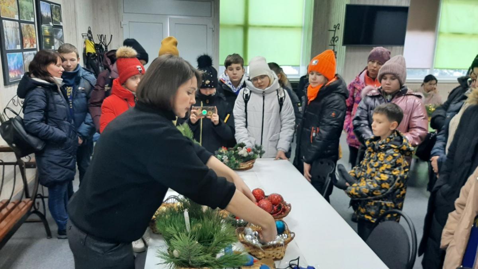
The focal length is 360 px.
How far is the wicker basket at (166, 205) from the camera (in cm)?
155.1
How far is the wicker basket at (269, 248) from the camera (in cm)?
131.8
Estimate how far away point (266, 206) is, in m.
1.579
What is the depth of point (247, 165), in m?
2.369
